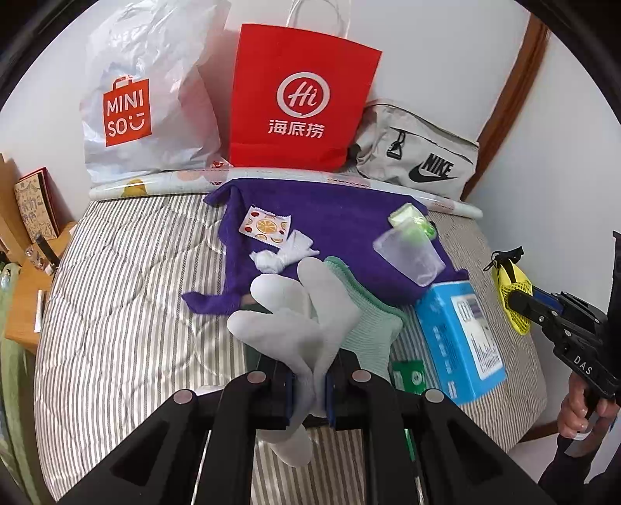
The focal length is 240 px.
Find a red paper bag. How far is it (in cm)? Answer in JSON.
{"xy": [303, 97], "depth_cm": 31.3}
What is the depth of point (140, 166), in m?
0.278
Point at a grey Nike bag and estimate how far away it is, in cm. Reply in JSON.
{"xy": [419, 155], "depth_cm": 41.1}
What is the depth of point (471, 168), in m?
0.457
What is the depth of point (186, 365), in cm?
20.8
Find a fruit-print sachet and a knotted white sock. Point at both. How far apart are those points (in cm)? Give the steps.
Fruit-print sachet: pixel (266, 225), depth ≈ 32.2 cm
Knotted white sock: pixel (283, 255), depth ≈ 28.7 cm
Gap across the image ≈ 5.1 cm
Depth gap = 32.2 − 28.7 = 3.5 cm
Distance = √(gap across the image² + depth gap²) = √(5.1² + 3.5²) = 6.2 cm
